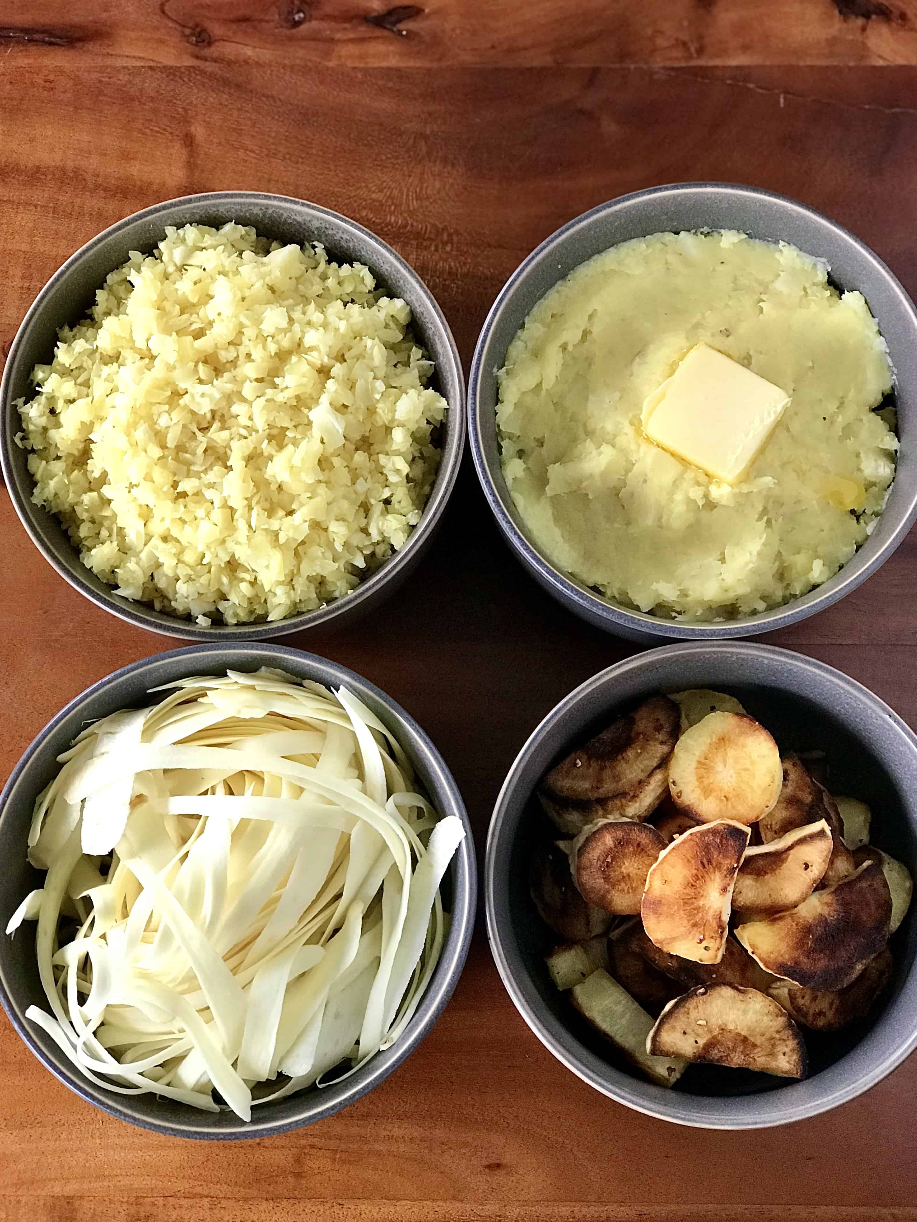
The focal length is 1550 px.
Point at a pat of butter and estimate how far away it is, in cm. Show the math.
Position in the image: (713, 413)
Endpoints: (643, 403), (777, 422)
Apparent size = √((777 − 643)² + (422 − 403)²) = 135 px
Actual size ≈ 3.9 cm
Distance from the camera = focal length × actual size / apparent size = 1550 × 3.9 / 135 = 44.8 cm
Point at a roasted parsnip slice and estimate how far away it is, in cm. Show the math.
Position in the image: (730, 1031)
Endpoints: (657, 1019), (805, 1045)
Apparent size = √((805 − 657)² + (1045 − 1019)²) = 150 px
Actual size ≈ 4.2 cm
Distance from the camera = focal length × actual size / apparent size = 1550 × 4.2 / 150 = 43.4 cm
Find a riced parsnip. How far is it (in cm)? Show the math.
Position in the image: (234, 425)
Endpoints: (28, 458), (443, 400)
Apparent size = √((443 − 28)² + (458 − 400)²) = 419 px
Actual size ≈ 12.4 cm
Distance from the camera = focal length × actual size / apparent size = 1550 × 12.4 / 419 = 45.9 cm
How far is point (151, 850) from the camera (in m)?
0.435
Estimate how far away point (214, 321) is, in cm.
45.9
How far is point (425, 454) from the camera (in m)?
0.471
